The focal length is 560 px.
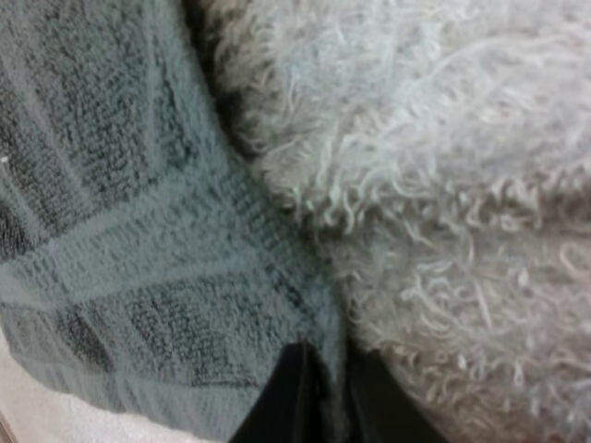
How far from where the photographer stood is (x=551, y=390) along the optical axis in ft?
0.329

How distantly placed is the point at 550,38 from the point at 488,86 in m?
0.011

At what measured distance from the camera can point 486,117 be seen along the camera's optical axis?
0.088 m

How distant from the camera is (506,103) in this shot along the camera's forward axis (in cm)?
8.7

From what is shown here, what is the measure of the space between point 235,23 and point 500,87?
0.059m

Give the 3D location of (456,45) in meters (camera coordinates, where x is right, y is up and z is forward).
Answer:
(0.025, 0.030, 0.091)

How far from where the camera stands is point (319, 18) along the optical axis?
0.353 feet

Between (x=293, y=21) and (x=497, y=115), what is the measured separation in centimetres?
4.6

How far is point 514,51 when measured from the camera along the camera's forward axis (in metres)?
0.086

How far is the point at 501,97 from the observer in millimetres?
88

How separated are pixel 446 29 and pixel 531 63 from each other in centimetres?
1.5

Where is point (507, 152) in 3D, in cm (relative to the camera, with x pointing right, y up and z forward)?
(3.2, 1.2, 8.7)

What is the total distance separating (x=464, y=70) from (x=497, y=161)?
1.6 cm

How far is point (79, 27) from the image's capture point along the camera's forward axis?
0.151 metres

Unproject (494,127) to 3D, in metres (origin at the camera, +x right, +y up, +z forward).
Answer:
(0.030, 0.016, 0.088)

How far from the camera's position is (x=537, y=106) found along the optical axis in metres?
0.085

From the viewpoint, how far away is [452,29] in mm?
91
